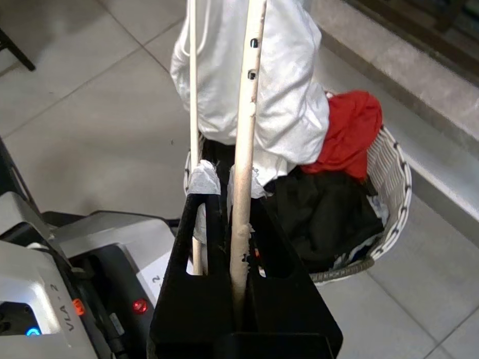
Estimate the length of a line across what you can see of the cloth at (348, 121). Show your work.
Actual span ~ 14.1 cm
Opposite edges: (333, 170), (358, 90)
Span in the image = sqrt((358 - 333)**2 + (170 - 90)**2) = 84 px
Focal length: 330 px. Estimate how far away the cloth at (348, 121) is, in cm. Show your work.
Distance = focal length * actual span / span in the image = 330 * 14.1 / 84 = 55.4 cm
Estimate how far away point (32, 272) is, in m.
0.38
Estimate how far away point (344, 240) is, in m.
0.47
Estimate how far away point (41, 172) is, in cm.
103.7
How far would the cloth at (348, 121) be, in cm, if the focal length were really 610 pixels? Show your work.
Distance = focal length * actual span / span in the image = 610 * 14.1 / 84 = 102.4 cm
